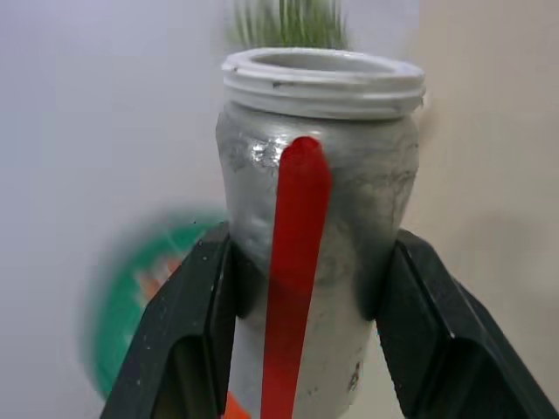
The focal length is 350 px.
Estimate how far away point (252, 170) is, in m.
0.066
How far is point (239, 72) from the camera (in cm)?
6.6
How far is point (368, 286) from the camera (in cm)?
7.8
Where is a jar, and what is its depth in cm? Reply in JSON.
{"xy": [315, 227], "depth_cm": 6.5}
